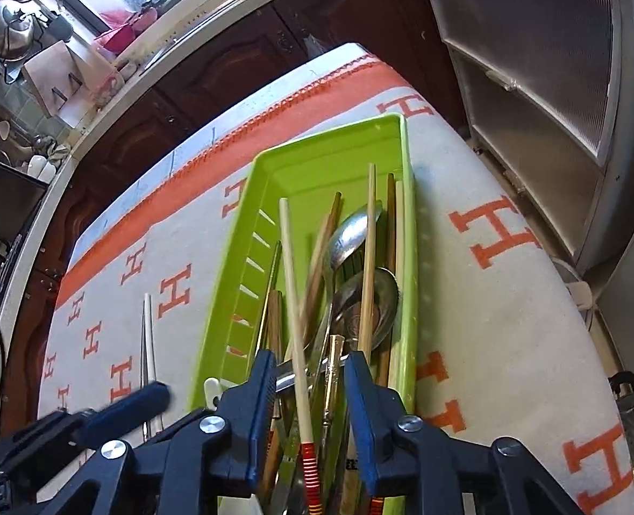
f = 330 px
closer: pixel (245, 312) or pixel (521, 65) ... pixel (245, 312)
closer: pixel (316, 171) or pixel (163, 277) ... pixel (316, 171)
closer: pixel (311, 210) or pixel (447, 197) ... pixel (447, 197)
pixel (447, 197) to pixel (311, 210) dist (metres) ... 0.102
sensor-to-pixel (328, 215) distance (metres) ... 0.232
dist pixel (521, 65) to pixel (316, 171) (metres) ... 0.536
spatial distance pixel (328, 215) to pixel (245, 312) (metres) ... 0.088
